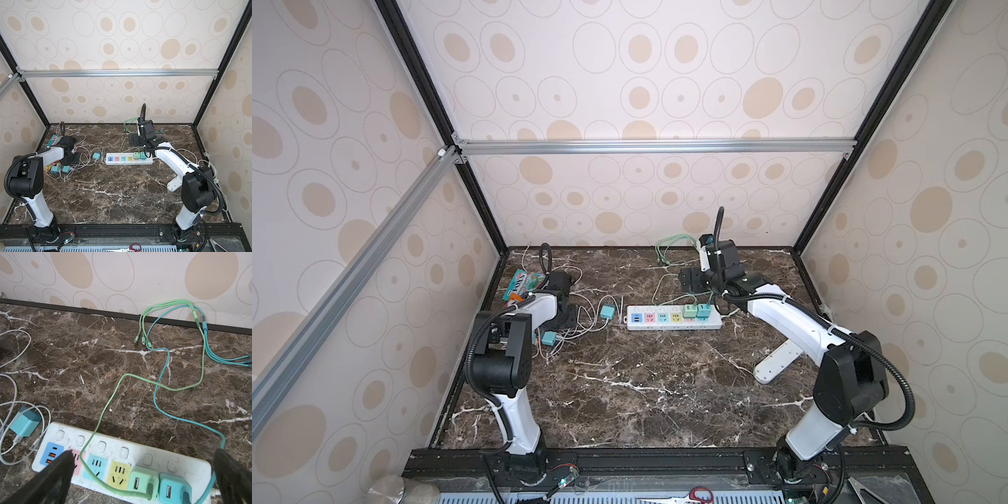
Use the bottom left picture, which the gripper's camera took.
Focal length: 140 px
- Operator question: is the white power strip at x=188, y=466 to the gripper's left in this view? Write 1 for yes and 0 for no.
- 0
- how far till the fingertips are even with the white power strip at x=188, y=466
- About 7.9 cm.
